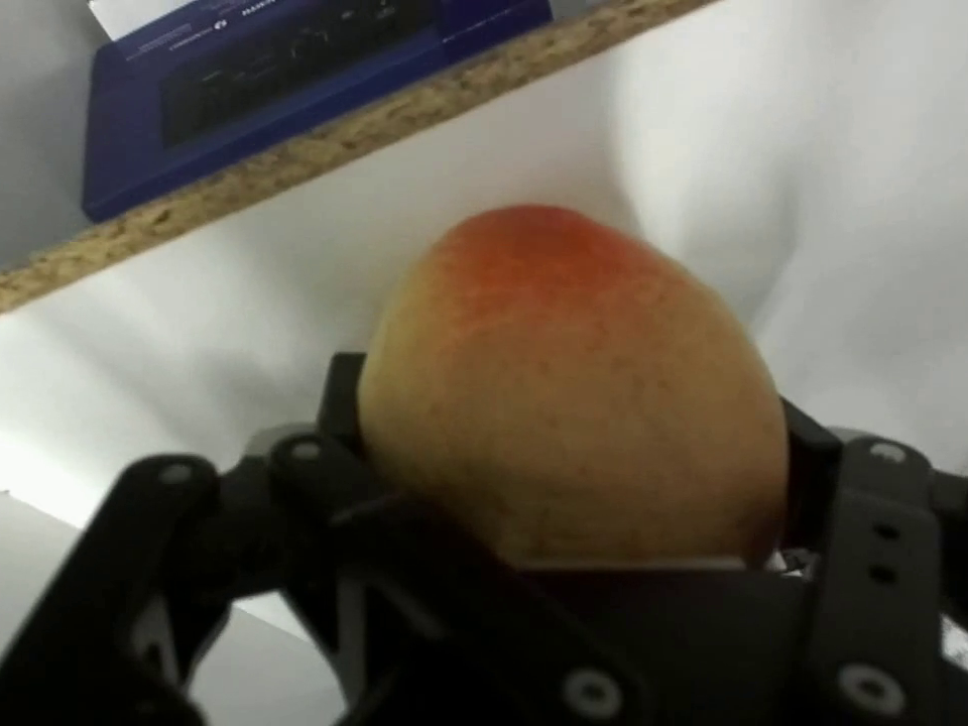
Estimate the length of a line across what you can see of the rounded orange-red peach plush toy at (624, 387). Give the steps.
Real span ≈ 7.0 cm
Edge pixels: (358, 387), (774, 387)
Span in the image = 774 - 358 = 416 px
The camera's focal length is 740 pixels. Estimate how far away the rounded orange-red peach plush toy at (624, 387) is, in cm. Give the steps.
Distance from the camera = focal length * real span / span in the image = 740 * 7.0 / 416 = 12.5 cm
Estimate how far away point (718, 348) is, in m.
0.121
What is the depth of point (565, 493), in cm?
11.1
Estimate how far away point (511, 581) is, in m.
0.080
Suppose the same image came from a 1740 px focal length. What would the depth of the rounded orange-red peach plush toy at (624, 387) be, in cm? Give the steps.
Distance from the camera = focal length * real span / span in the image = 1740 * 7.0 / 416 = 29.3 cm
